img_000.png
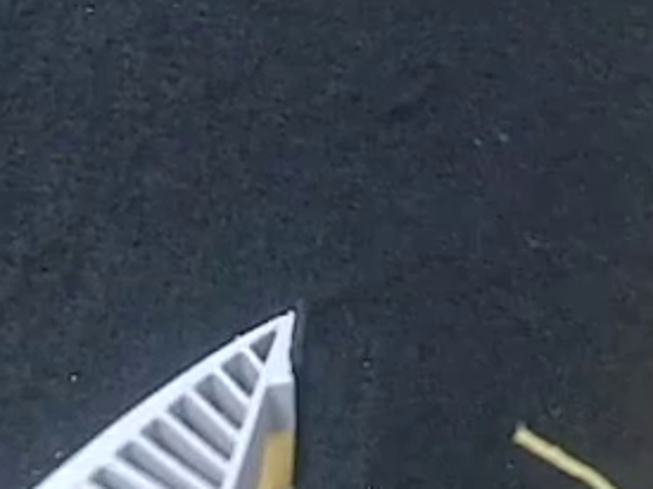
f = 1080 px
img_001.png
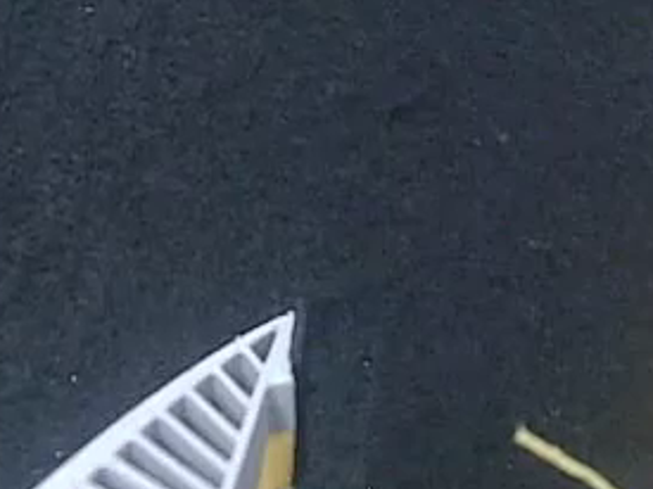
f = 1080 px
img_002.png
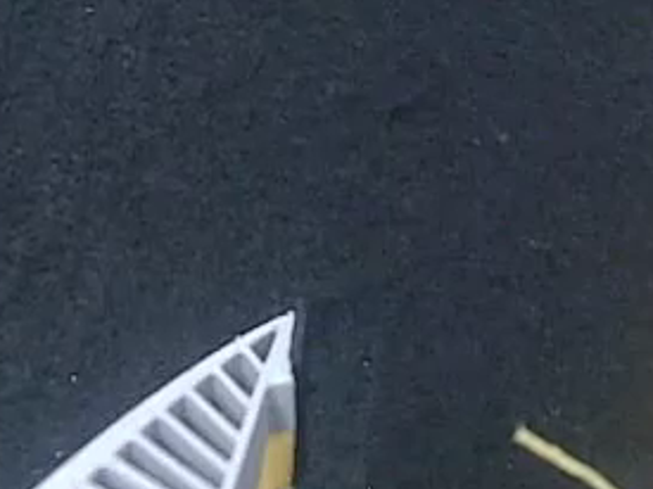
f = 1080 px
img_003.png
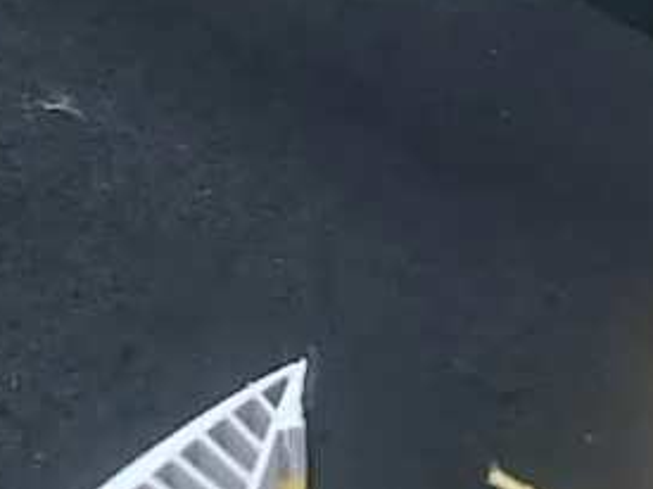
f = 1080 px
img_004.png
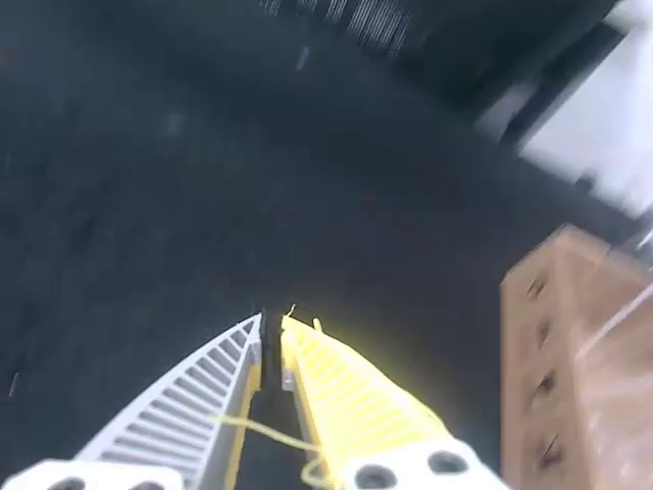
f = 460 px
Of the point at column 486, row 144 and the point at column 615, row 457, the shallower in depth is the point at column 615, row 457.
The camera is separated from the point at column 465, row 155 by 35 cm.
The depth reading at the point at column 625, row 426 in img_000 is 20 cm.
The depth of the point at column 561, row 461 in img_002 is 20 cm.
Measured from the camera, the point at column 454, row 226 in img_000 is 22 cm away.
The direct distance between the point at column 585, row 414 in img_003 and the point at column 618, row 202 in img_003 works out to 10 cm.
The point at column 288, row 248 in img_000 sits 22 cm from the camera.
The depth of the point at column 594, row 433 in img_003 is 30 cm.
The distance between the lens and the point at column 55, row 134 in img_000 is 22 cm.
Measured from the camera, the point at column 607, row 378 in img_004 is 26 cm away.
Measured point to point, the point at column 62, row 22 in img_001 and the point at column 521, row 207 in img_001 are 11 cm apart.
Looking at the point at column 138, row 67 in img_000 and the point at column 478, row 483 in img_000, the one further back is the point at column 138, row 67 in img_000.
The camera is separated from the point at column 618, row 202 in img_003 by 37 cm.
